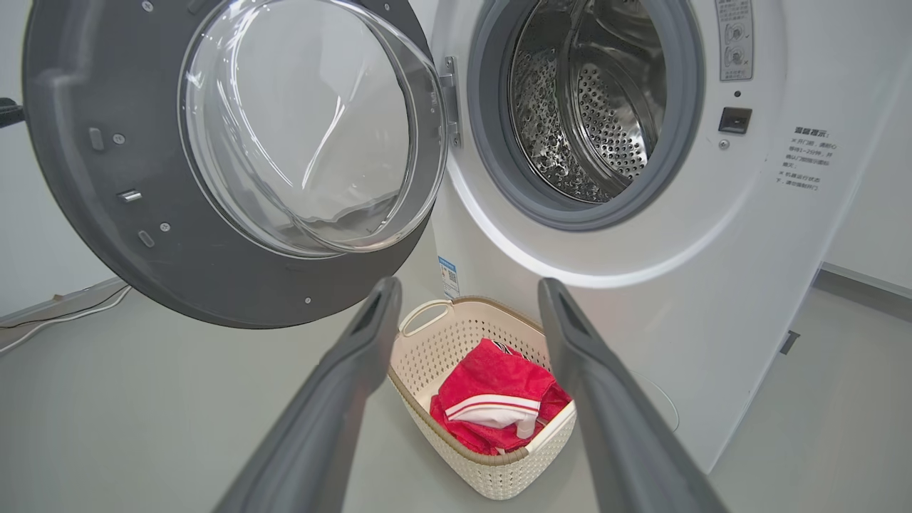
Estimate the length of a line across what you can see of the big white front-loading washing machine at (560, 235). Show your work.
True size ≈ 56.8 cm
Opposite edges: (80, 235), (831, 235)
Size in the image = 831 − 80 = 751 px
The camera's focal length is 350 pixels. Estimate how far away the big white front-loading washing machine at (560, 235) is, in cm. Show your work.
Distance = focal length × true size ÷ size in the image = 350 × 56.8 ÷ 751 = 26.5 cm
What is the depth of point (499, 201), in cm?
52.2
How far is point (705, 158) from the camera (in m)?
0.317
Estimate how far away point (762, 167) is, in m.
0.276
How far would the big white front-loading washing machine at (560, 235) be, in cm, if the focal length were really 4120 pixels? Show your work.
Distance = focal length × true size ÷ size in the image = 4120 × 56.8 ÷ 751 = 311.6 cm
